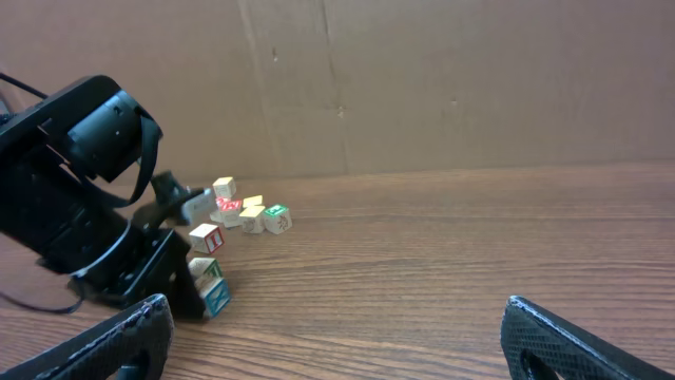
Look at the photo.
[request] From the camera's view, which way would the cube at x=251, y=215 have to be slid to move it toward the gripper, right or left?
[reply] Right
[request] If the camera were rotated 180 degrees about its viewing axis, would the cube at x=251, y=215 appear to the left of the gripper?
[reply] No
